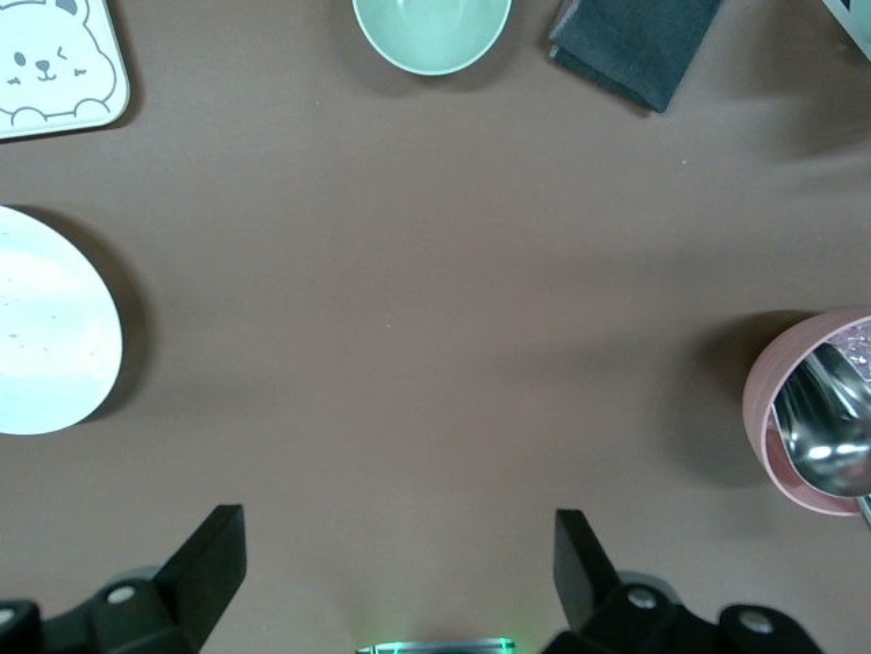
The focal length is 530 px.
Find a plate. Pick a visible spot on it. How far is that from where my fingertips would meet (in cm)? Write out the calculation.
Where the fingertips would meet: pixel (404, 521), depth ~ 16.4 cm
Plate: pixel (61, 344), depth ~ 51.8 cm
Forward = object depth - fingertip depth = 51.8 - 16.4 = 35.4 cm
Right of the fingertips ~ -36.4 cm
Down from the fingertips ~ -4.5 cm
Total distance = sqrt(forward**2 + right**2 + down**2) = sqrt(35.4**2 + (-36.4)**2 + (-4.5)**2) = 51.0 cm
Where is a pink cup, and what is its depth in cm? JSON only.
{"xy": [787, 350], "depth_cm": 46.5}
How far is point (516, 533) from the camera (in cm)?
59.8
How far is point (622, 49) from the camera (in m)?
0.429
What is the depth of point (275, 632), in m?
0.640
